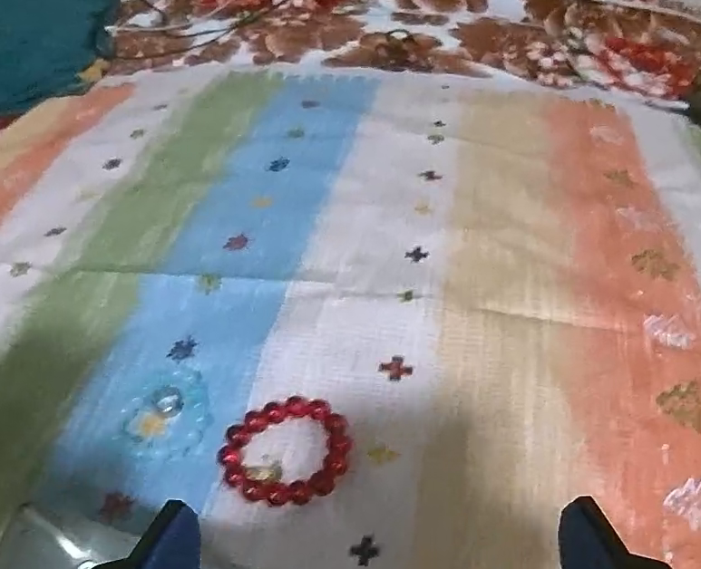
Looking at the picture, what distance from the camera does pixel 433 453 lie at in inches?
11.40

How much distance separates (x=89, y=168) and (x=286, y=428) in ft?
1.336

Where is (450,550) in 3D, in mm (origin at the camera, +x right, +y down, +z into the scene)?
(48, 129, 248)

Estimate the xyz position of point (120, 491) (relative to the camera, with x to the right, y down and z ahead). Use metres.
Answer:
(-0.133, 0.112, 0.282)

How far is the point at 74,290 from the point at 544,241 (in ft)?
1.222

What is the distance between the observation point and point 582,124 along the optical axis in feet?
1.906

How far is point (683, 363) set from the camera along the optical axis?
0.327 meters

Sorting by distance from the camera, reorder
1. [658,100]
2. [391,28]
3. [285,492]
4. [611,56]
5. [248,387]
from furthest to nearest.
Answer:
[391,28] → [611,56] → [658,100] → [248,387] → [285,492]

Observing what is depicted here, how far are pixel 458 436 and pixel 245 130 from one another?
1.359 feet

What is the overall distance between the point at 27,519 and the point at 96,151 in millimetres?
471

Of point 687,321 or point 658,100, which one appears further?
point 658,100

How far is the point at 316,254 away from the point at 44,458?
0.240 metres

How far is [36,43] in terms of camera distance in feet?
2.509

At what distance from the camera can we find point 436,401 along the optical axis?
0.314 meters

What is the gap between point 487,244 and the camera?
418 millimetres

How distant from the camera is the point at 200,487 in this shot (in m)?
0.282

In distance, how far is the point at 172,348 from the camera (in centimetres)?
35.9

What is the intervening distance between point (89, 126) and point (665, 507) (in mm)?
708

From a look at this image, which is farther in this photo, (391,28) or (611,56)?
(391,28)

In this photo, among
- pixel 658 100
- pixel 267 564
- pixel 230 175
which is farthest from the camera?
pixel 658 100

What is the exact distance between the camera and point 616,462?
0.911ft

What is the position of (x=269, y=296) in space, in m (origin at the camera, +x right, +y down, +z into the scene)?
(-0.056, 0.008, 0.385)

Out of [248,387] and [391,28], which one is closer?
[248,387]
